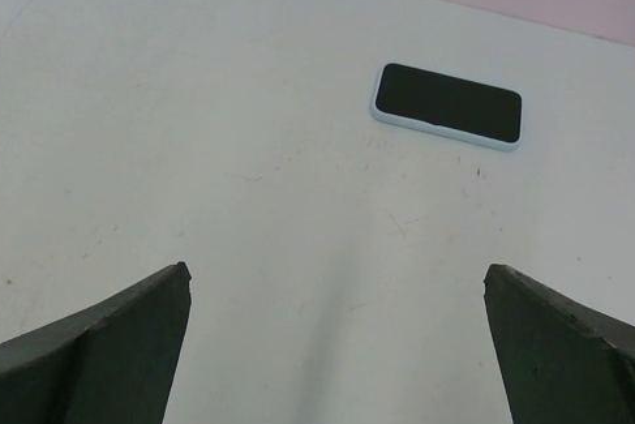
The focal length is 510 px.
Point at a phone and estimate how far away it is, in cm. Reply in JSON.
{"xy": [420, 99], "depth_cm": 50.5}
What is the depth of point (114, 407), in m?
0.101
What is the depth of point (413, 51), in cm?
54.7
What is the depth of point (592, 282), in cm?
43.3
